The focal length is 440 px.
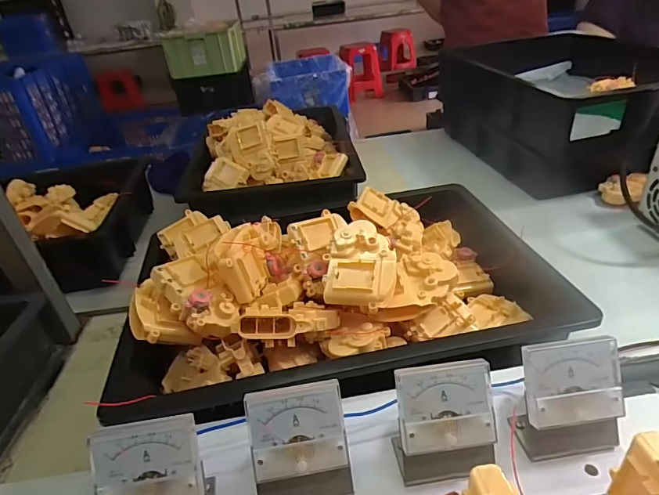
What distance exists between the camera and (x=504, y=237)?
530 mm

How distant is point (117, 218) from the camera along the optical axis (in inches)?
26.43

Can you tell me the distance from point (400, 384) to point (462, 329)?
0.628ft

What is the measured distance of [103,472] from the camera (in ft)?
0.90

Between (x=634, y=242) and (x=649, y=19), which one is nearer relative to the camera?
(x=634, y=242)

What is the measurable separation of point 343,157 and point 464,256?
0.30m

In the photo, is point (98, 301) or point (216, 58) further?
point (216, 58)

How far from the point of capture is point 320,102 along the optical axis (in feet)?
7.46

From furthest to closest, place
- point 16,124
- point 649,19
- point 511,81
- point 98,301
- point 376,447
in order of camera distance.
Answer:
1. point 16,124
2. point 649,19
3. point 511,81
4. point 98,301
5. point 376,447

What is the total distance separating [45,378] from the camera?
0.51m

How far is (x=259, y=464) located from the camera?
0.929 ft

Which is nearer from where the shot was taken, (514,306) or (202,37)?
(514,306)

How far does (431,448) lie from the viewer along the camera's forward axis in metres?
0.29

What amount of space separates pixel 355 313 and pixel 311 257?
0.253 feet

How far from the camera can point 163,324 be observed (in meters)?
0.43

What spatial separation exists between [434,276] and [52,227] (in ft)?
1.69

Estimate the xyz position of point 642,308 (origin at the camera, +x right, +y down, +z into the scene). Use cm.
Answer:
(43.4, 8.5, 60.6)

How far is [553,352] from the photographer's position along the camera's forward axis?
12.07 inches

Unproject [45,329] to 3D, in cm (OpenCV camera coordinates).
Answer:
(-33.8, 9.7, 52.0)

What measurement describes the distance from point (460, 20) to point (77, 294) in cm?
141.7

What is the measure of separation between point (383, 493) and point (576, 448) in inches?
5.60

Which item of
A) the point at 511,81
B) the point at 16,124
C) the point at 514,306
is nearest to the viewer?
the point at 514,306

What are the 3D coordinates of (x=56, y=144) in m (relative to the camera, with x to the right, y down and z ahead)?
(-1.515, -0.572, 2.425)
